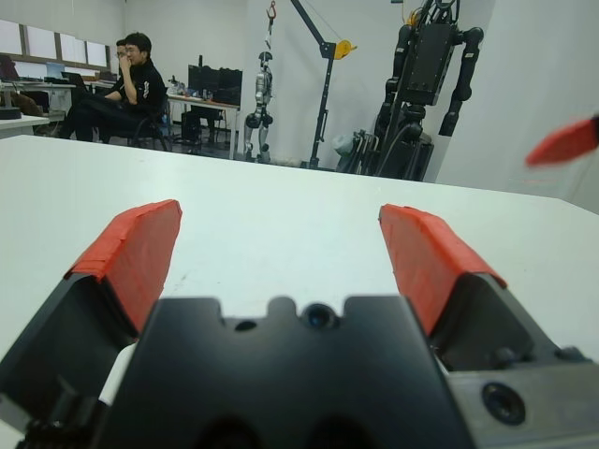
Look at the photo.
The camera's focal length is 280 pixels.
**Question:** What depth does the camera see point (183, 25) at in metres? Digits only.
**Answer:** 3.36

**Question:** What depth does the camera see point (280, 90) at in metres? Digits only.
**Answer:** 2.49

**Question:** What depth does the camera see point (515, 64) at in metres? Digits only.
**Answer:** 2.07

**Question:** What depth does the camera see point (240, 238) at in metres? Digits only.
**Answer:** 0.34

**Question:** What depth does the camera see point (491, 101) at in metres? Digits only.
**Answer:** 2.19

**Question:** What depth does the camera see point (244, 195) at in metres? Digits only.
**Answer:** 0.49

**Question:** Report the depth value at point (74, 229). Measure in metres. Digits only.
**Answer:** 0.30

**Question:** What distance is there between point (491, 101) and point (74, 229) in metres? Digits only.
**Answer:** 2.85

